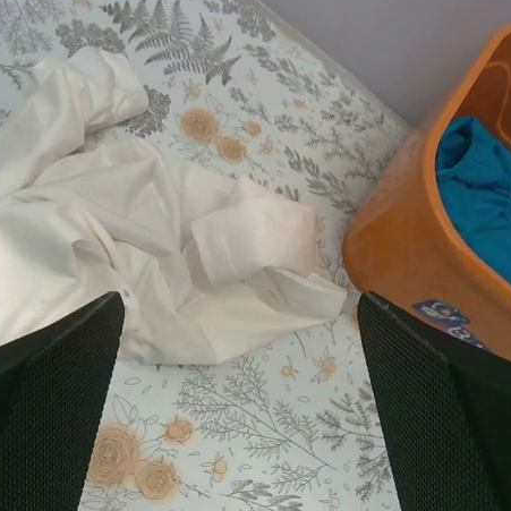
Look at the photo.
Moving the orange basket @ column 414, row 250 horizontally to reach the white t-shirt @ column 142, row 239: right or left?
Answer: Left
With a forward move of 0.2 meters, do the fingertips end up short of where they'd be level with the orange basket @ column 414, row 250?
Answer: No
